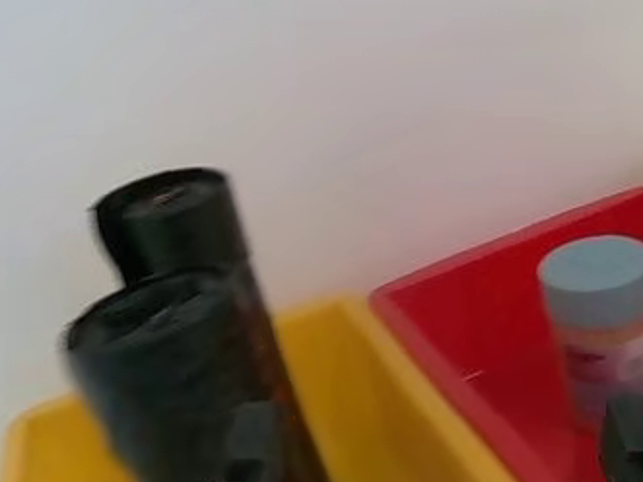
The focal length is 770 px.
Which is at a greater distance from the camera, point 265,391 or point 76,191?
=> Point 76,191
Which one is deeper in the image, the point seen at 166,220 or point 123,298?
=> The point seen at 166,220
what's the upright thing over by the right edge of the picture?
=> a bottle with a grey-blue cap
Tell which is farther away: point 162,189 or point 523,306.
=> Point 523,306
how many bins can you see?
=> there are two bins.
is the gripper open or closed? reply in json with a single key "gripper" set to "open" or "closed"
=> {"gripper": "open"}
